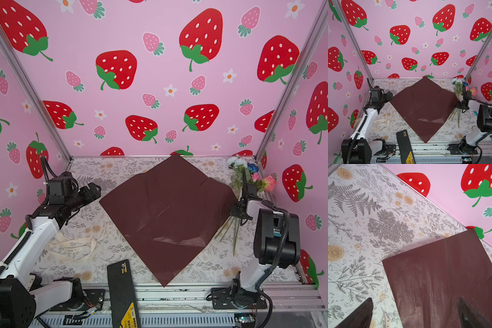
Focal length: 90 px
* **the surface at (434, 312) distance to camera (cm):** 28
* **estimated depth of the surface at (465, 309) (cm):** 7
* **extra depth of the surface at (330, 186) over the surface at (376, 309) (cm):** 5
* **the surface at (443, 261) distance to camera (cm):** 36
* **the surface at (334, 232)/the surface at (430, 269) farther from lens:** surface at (430, 269)
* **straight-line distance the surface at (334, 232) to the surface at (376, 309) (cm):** 21
